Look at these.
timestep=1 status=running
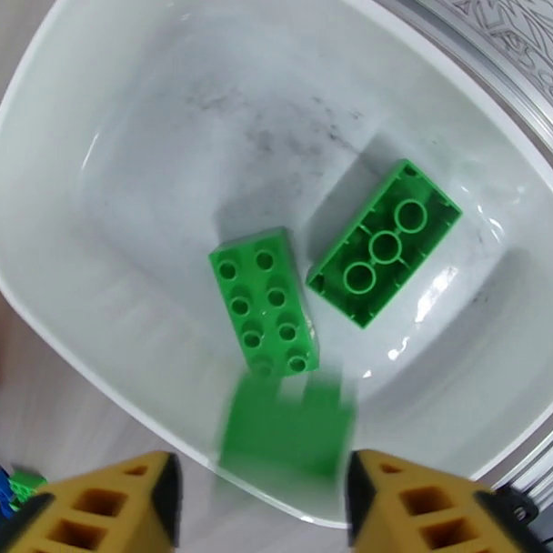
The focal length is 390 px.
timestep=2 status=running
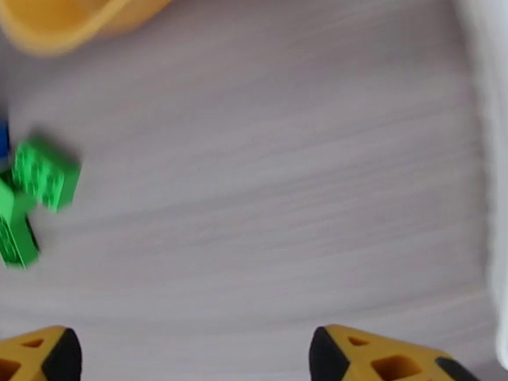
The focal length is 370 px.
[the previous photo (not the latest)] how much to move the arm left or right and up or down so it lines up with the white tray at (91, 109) 89 millimetres to the left; 87 millimetres up
